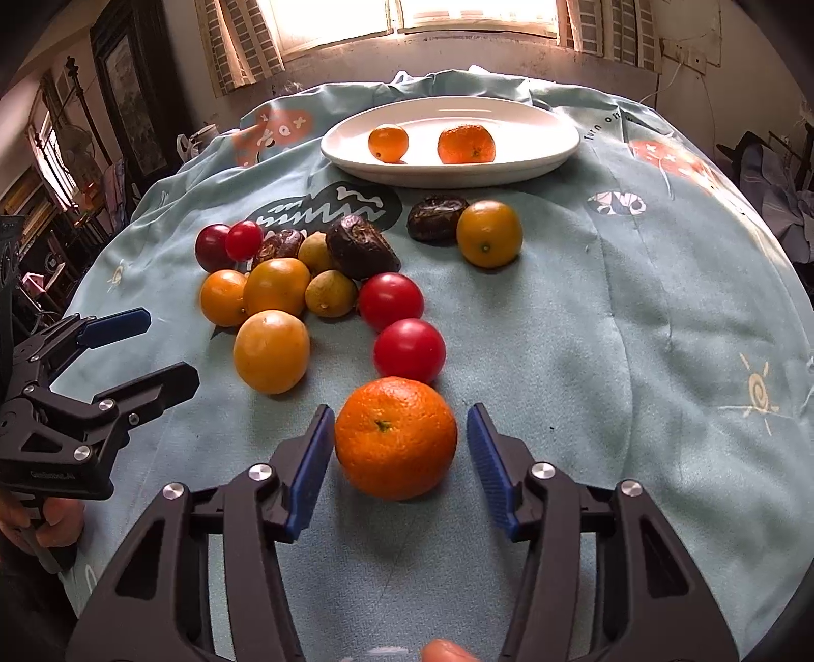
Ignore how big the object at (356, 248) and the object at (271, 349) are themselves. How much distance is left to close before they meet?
About 3.5 cm

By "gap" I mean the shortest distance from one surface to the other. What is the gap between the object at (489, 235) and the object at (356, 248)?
About 3.3 cm

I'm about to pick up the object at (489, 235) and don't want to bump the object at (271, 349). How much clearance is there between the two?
About 8.8 cm

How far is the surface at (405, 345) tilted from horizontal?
About 16°

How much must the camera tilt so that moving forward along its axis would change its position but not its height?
About 54°

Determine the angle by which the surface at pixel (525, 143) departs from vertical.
About 86°

